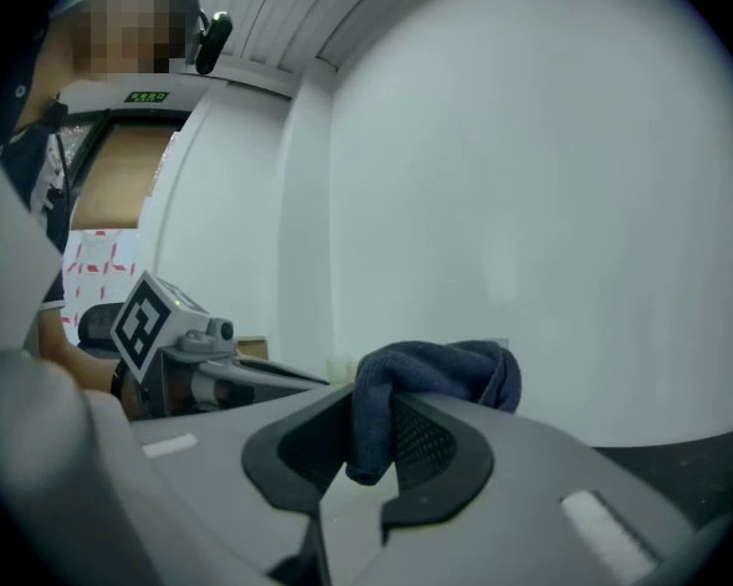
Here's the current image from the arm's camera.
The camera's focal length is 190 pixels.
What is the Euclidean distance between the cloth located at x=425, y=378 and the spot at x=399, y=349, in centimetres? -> In the real scene, the cloth located at x=425, y=378 and the spot at x=399, y=349 are separated by 2.2 cm, point to point.
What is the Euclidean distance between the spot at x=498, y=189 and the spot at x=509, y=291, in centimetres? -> In the real scene, the spot at x=498, y=189 and the spot at x=509, y=291 are separated by 17.4 cm, point to point.
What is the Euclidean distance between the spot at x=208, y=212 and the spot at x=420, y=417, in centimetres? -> In the real scene, the spot at x=208, y=212 and the spot at x=420, y=417 are separated by 106.9 cm, point to point.
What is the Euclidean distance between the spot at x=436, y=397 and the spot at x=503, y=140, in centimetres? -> In the real scene, the spot at x=436, y=397 and the spot at x=503, y=140 are separated by 41.5 cm, point to point.
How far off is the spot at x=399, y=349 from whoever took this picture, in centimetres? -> The depth of the spot at x=399, y=349 is 10.2 cm.
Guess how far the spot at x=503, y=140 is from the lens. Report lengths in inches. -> In camera coordinates, the spot at x=503, y=140 has a depth of 9.2 in.
